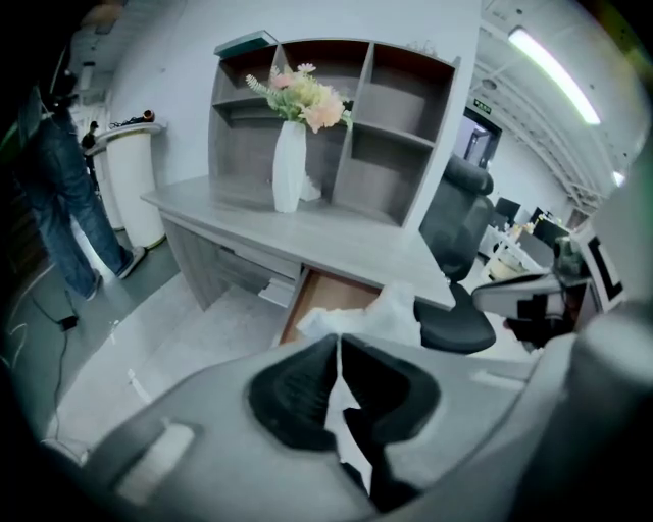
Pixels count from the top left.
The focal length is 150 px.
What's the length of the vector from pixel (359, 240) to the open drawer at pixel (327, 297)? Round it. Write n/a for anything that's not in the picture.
about 16 centimetres
